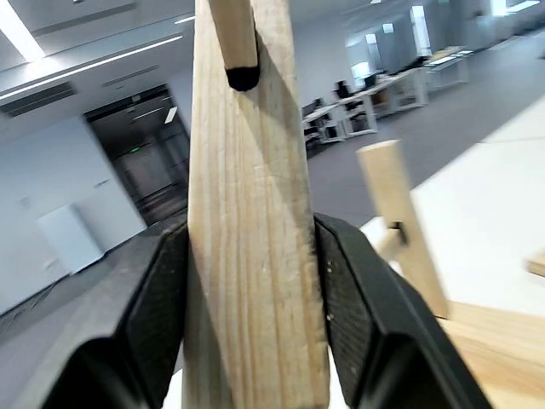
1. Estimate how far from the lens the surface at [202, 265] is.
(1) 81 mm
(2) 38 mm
1
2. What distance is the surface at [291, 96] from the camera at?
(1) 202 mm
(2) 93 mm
2
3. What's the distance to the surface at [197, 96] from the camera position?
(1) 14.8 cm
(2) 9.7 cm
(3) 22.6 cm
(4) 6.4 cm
2
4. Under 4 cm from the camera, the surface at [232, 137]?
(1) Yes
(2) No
2
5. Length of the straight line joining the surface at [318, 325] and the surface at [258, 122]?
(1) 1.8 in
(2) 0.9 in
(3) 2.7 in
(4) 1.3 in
3
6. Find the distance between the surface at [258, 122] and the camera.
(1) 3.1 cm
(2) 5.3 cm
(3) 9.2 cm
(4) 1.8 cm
3
